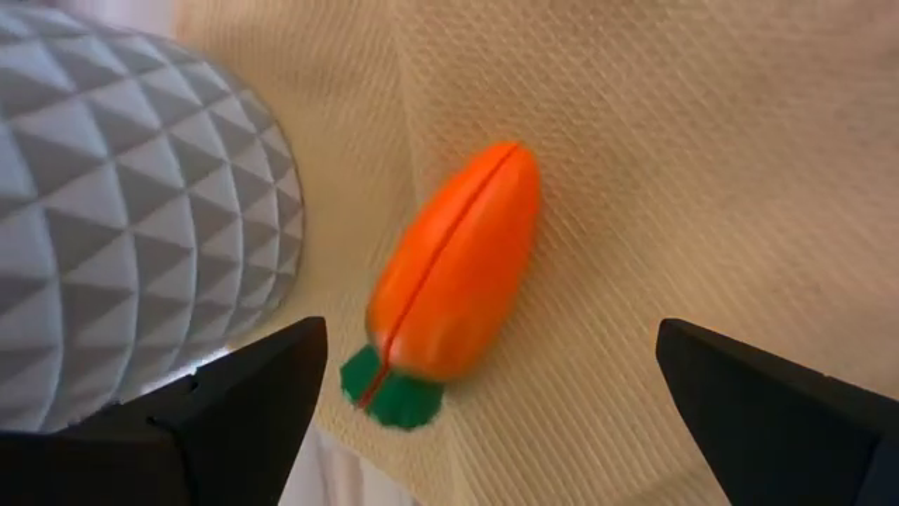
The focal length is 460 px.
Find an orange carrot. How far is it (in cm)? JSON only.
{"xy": [450, 281], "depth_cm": 13.3}
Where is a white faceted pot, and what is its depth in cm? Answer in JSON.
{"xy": [127, 211], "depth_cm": 11.2}
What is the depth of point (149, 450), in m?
0.053
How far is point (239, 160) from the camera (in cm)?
14.7
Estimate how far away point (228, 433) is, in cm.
6.8
